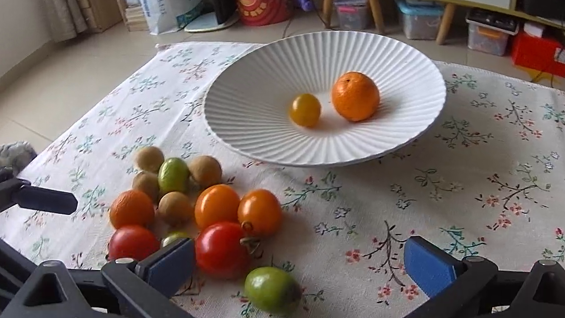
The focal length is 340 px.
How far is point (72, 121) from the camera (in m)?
1.03
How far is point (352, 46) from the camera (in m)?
0.34
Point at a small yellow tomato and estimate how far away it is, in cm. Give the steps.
Location: (305, 109)
Endpoints: (301, 126), (310, 93)
Apparent size = √((310 - 301)² + (126 - 93)²) = 34 px
True size ≈ 2.9 cm
Distance from the camera = focal length × true size / apparent size = 340 × 2.9 / 34 = 29.0 cm
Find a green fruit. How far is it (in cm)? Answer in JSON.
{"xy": [271, 287], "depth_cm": 17.1}
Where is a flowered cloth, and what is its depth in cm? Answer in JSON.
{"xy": [528, 198], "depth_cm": 21.3}
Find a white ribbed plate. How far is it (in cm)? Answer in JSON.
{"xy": [248, 90], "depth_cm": 31.3}
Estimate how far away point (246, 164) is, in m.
0.27
